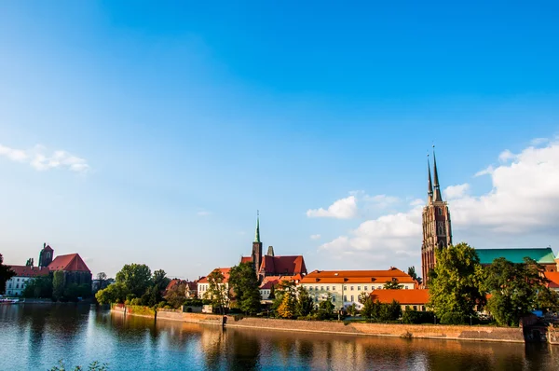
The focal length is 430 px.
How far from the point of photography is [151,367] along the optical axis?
41875 mm

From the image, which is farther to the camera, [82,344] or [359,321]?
[359,321]

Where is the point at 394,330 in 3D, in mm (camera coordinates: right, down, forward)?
(16470, 20737, 61906)

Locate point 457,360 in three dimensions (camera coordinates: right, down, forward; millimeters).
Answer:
(18358, 17974, 44500)

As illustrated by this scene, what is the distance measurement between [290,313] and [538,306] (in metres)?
37.4

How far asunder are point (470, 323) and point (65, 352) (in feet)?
170

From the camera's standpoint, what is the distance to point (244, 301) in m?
79.3

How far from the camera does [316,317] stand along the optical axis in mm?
69688

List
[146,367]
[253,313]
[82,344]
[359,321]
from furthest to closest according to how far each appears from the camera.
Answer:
[253,313] > [359,321] > [82,344] > [146,367]

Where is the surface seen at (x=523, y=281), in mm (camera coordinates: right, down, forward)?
(32990, 12931, 58562)

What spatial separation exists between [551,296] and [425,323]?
772 inches

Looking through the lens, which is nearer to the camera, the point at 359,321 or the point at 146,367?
the point at 146,367

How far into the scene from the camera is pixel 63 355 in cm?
4709

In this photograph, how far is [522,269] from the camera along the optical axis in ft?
197

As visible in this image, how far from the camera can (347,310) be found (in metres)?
79.5

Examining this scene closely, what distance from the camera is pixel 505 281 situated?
5875 centimetres

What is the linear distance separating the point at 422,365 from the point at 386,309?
23.1m

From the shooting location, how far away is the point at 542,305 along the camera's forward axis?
207 ft

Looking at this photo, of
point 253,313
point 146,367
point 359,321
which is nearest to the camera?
point 146,367

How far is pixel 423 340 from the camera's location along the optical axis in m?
58.1

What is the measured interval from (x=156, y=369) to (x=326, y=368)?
53.0 feet

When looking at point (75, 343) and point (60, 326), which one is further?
point (60, 326)

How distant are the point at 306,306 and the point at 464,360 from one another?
32552 millimetres
